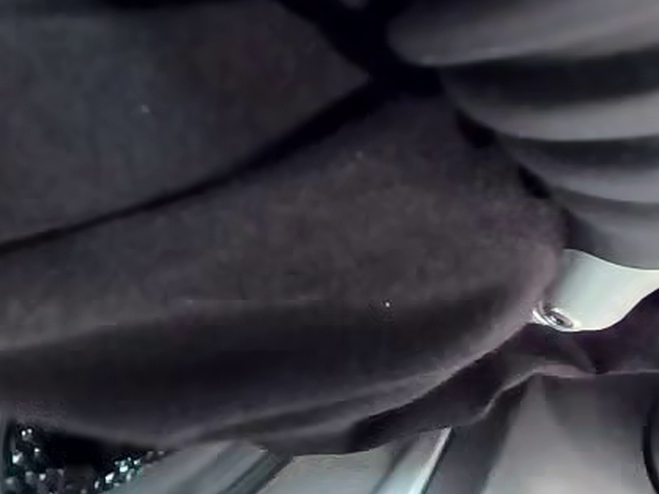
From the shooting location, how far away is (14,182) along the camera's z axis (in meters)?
0.070

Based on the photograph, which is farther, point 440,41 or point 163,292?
point 163,292

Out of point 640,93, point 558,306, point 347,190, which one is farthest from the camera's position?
point 558,306

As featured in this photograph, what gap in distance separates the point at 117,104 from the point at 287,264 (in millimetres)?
33

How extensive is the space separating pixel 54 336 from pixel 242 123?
43 mm

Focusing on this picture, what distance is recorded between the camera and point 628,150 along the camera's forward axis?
59mm

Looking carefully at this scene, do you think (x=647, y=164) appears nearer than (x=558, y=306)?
Yes

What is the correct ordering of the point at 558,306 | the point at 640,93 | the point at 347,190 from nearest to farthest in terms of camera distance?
1. the point at 640,93
2. the point at 347,190
3. the point at 558,306

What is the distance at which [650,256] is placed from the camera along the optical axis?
7.4cm

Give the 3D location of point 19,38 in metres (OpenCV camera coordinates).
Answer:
(-0.041, -0.028, 0.067)

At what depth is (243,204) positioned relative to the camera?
7.3 centimetres

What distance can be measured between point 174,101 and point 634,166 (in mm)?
64

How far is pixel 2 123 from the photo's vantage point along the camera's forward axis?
69mm

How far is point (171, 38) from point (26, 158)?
0.084ft

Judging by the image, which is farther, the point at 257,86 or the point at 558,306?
the point at 558,306

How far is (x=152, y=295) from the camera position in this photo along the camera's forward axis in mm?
78

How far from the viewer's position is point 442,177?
7.1 cm

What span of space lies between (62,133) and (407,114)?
4.8 cm

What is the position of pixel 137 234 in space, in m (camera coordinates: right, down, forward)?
(-0.028, -0.002, 0.073)

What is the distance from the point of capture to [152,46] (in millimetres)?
68

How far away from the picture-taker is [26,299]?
7.4 cm

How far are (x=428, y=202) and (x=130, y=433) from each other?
6.7cm

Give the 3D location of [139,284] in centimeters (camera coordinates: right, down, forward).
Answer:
(-2.9, 0.6, 7.6)
